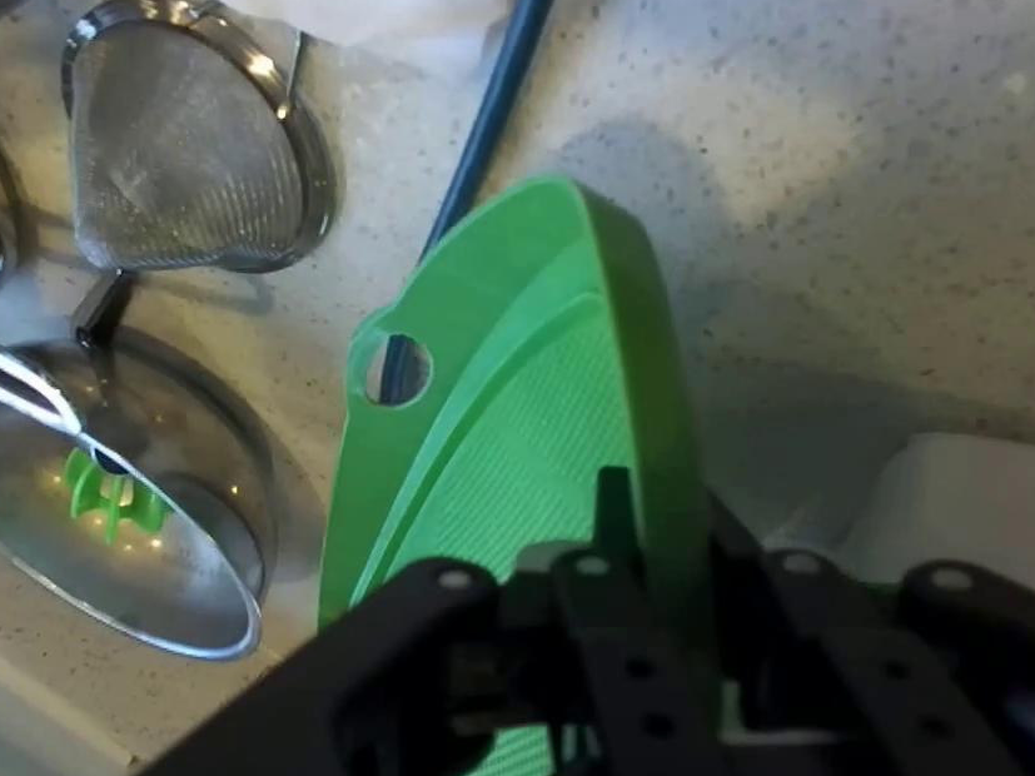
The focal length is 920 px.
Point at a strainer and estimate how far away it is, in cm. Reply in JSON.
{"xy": [202, 170], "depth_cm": 27.9}
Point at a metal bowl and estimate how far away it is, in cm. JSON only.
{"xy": [169, 583], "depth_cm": 47.0}
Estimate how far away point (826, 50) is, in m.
0.212
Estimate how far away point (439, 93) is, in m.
0.260
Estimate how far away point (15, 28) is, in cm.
31.0
